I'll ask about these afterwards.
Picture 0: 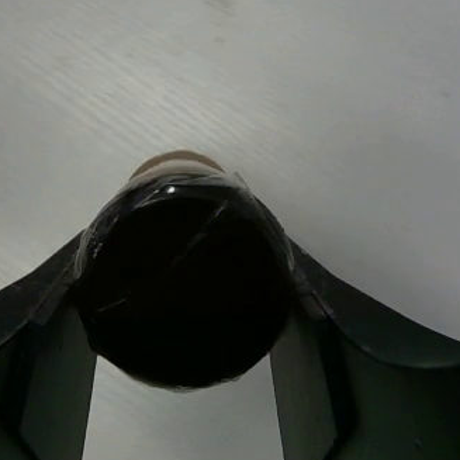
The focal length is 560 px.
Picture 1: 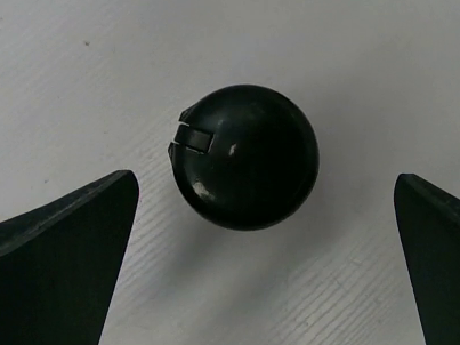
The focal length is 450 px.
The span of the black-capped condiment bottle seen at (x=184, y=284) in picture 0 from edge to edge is 4 centimetres.
